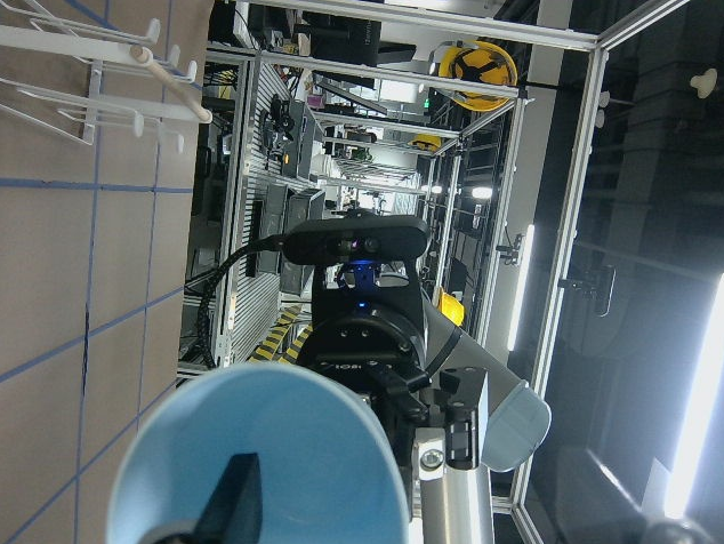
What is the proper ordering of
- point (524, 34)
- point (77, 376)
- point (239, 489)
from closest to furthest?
point (239, 489) < point (77, 376) < point (524, 34)

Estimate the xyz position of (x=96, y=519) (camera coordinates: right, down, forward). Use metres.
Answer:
(-0.490, 0.457, 0.976)

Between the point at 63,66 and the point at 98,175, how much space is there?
0.177 meters

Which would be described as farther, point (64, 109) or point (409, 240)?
point (64, 109)

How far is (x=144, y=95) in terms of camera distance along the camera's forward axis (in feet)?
3.077

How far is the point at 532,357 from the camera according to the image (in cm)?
139.6

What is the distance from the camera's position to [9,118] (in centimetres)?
60.7

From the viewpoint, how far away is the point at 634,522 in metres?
0.110

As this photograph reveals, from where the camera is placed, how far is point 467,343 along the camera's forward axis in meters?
0.419

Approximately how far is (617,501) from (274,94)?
2.214 m

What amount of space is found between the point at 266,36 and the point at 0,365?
1632 mm

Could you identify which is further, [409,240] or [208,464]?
[409,240]

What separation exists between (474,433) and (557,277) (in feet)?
3.913

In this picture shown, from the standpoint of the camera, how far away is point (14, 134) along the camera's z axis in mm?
617

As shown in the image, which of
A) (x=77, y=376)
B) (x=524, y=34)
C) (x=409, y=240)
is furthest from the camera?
(x=524, y=34)

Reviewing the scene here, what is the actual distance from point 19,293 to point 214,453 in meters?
0.641

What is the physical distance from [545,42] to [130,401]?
4.057 feet

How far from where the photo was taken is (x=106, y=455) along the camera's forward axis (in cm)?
98.7

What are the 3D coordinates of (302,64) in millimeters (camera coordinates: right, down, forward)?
(-214, -739, 1895)

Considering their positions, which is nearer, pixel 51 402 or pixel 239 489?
pixel 239 489

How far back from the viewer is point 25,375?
0.701m

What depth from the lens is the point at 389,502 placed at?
152 mm

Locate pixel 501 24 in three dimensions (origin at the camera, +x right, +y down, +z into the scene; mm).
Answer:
(335, -592, 1269)
